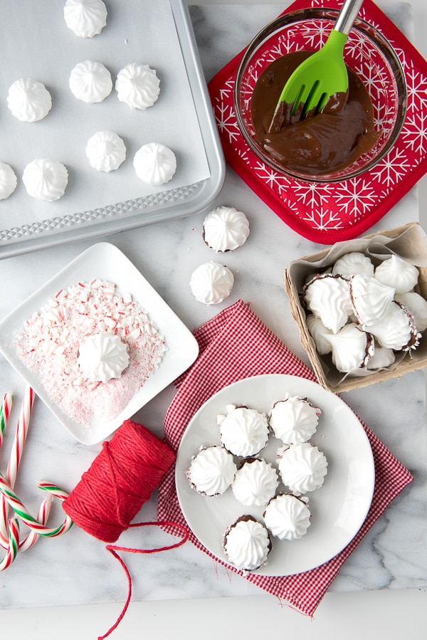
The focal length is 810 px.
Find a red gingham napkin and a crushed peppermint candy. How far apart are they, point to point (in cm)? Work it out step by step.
Red gingham napkin: at (228, 366), depth ≈ 75.8 cm
Crushed peppermint candy: at (66, 339), depth ≈ 74.8 cm
Gap in the image plane ≈ 15.2 cm
Depth gap = 75.8 - 74.8 = 1.0 cm
Total distance = √(gap in the image plane² + depth gap²) = √(15.2² + 1.0²) = 15.2 cm
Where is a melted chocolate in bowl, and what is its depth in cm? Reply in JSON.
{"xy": [317, 129], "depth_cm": 71.8}
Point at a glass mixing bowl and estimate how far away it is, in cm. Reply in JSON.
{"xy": [356, 58], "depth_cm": 74.2}
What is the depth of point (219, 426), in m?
0.749
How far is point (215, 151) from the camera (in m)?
0.737
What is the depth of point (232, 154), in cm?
75.4
